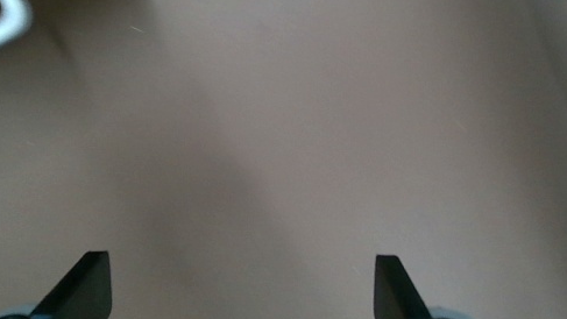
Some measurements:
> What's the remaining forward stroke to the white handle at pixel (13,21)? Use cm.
13.2
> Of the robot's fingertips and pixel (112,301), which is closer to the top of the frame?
The robot's fingertips
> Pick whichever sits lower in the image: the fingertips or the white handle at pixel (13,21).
The fingertips
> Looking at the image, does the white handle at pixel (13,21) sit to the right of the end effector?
No
